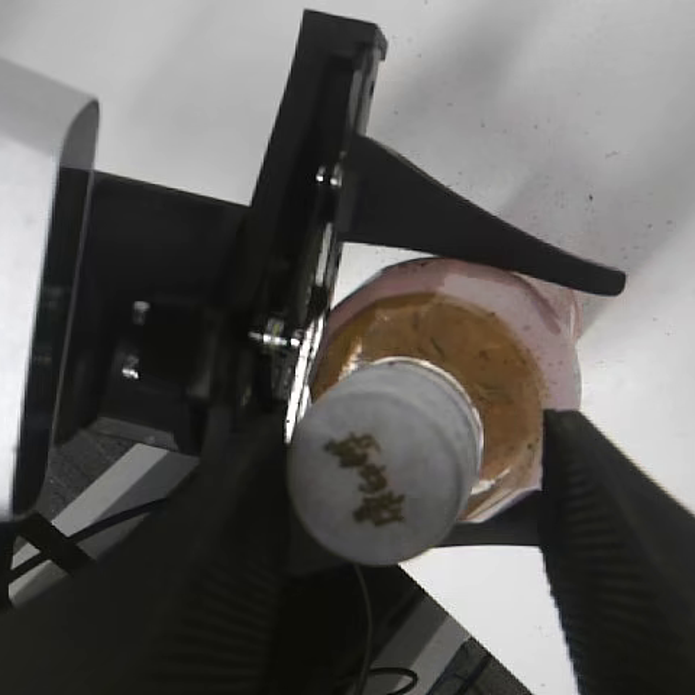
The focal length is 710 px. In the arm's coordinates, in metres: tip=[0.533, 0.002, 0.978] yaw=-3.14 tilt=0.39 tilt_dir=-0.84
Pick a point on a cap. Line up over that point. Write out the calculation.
Cap: at (382, 459)
Spot straight below the gripper: (418, 470)
Offset right in the image ≈ -0.003 m
Offset up in the image ≈ 0.004 m
Image right, in the arm's axes = (cos(yaw), sin(yaw)) = (cos(-3.14), sin(-3.14)) = (-1.000, -0.002)
Image up, in the arm's axes = (-sin(yaw), cos(yaw)) = (0.002, -1.000)
Move = offset right · image right + offset up · image up = -0.003 · (-1.000, -0.002) + 0.004 · (0.002, -1.000) = (0.003, -0.004) m
Target = tip + move = (0.533, 0.002) + (0.003, -0.004) = (0.536, -0.002) m
Length of the move = √(0.003² + (-0.004)²) = 0.005 m
Lined up before the move (within 0.02 m)? 0.005 < 0.02, so yes
